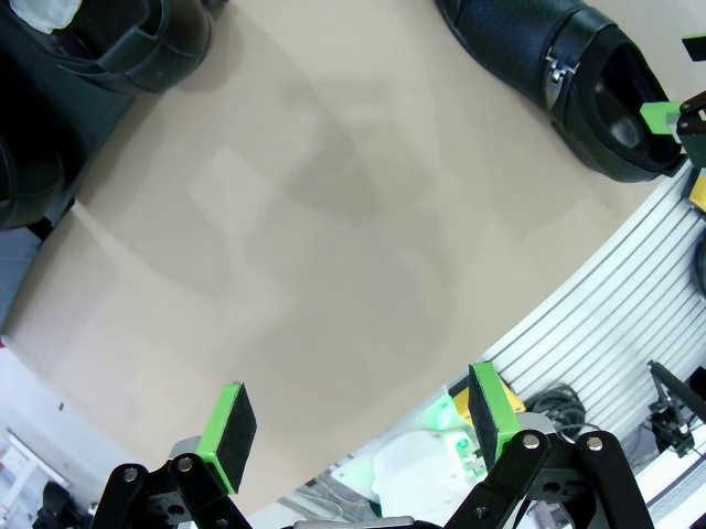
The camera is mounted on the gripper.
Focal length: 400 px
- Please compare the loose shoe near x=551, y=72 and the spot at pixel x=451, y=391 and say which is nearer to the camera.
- It looks like the loose shoe near x=551, y=72 is nearer.
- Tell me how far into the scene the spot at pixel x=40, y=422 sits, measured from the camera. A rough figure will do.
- The camera is 1547 mm from the spot at pixel x=40, y=422.
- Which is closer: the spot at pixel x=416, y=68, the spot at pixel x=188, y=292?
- The spot at pixel x=416, y=68, I think.
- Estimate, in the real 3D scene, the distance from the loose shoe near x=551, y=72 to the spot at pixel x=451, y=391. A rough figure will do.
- Looks like 450 mm.
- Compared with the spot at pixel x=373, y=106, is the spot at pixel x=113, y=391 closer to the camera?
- No
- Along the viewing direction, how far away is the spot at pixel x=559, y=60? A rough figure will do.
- About 219 mm from the camera.
